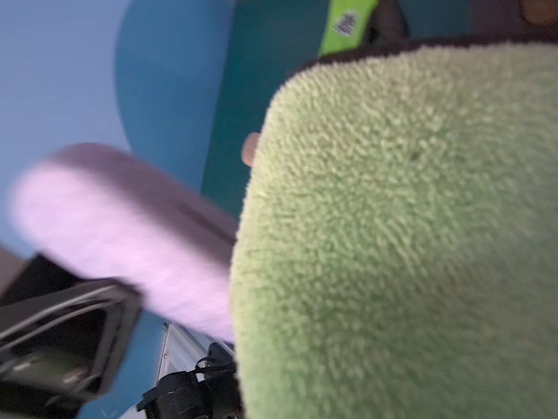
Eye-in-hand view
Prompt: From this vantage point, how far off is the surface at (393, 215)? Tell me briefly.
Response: The surface at (393, 215) appears at a camera distance of 4.9 cm.

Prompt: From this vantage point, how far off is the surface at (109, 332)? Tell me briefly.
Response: The surface at (109, 332) appears at a camera distance of 15.4 cm.

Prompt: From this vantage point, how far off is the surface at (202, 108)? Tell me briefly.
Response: The surface at (202, 108) appears at a camera distance of 76.2 cm.

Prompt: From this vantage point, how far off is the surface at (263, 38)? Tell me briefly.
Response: The surface at (263, 38) appears at a camera distance of 63.2 cm.

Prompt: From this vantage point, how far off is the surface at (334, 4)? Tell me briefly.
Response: The surface at (334, 4) appears at a camera distance of 46.0 cm.

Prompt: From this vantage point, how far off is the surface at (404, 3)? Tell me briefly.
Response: The surface at (404, 3) appears at a camera distance of 37.4 cm.

